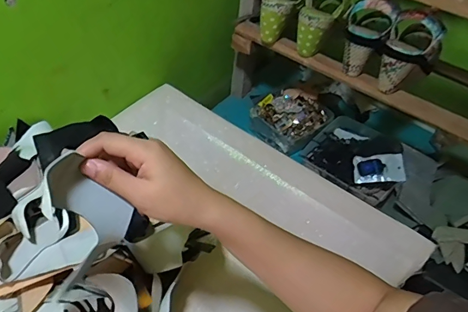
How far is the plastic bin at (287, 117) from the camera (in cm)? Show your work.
Edges: (262, 140), (310, 94)
Actual span ≈ 16.3 cm
Span in the image = √((310 - 262)² + (140 - 94)²) = 66 px
Focal length ≈ 410 px
Distance from the camera = focal length × actual span / span in the image = 410 × 16.3 / 66 = 101.3 cm
